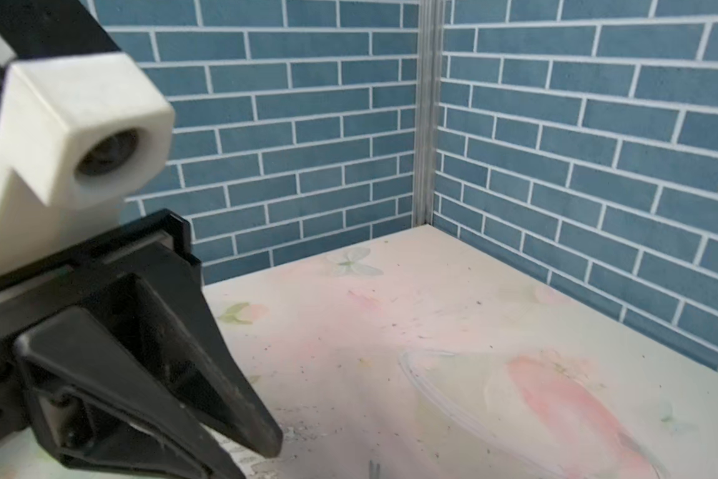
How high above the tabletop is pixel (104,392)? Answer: Its height is 24.3 centimeters.
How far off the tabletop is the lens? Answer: The camera is at 32.4 centimeters.
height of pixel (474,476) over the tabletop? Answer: Its height is 0.0 centimeters.
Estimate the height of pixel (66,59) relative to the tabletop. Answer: It's 32.1 centimeters up.
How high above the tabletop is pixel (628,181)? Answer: It's 16.5 centimeters up.
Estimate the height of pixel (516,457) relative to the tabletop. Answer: Its height is 0.0 centimeters.
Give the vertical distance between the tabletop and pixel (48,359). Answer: Its height is 25.1 centimeters.
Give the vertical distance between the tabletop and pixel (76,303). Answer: It's 25.6 centimeters up.
